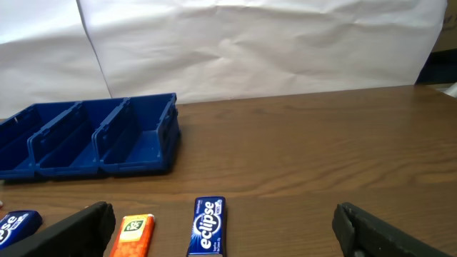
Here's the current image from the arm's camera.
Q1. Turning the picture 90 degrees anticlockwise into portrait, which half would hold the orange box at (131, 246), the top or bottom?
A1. Bottom.

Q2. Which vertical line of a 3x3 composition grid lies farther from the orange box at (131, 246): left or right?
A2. Right.

